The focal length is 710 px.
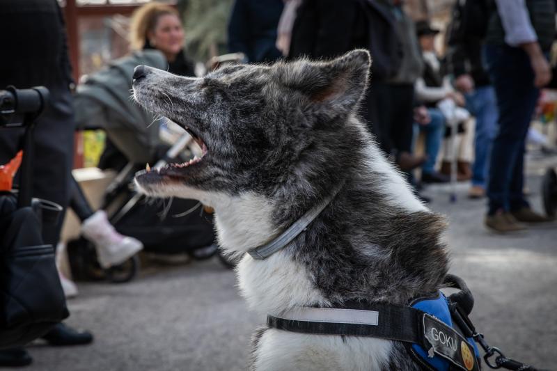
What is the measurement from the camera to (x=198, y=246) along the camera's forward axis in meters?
6.23

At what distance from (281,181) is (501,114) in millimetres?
4805

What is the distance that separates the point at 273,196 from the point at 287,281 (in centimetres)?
28

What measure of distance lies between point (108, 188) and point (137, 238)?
0.60 m

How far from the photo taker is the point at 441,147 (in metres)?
13.9

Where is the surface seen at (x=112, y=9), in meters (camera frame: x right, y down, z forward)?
(-2.41, -2.56, 10.32)

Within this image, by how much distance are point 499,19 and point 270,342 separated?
5.03 m

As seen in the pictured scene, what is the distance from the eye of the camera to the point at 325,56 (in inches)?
209

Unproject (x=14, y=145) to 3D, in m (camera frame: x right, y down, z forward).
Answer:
(-1.40, -0.21, 3.75)

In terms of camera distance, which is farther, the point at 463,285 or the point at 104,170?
the point at 104,170

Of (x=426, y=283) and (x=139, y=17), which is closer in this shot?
(x=426, y=283)

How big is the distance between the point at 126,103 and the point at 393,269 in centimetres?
420

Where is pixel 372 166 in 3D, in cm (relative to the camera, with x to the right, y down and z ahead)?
(31, -7, 238)

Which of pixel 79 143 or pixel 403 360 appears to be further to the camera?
pixel 79 143

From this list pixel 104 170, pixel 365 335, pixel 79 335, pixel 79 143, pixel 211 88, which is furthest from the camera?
pixel 79 143

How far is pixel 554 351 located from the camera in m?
4.07

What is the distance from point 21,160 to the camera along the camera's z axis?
2711mm

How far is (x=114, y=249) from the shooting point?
555 centimetres

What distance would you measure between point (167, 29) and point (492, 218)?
3.73 metres

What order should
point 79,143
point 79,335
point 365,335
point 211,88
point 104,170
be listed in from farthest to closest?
1. point 79,143
2. point 104,170
3. point 79,335
4. point 211,88
5. point 365,335

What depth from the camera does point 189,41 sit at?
810 inches

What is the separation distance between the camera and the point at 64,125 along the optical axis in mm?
4145

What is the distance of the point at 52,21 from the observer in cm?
382
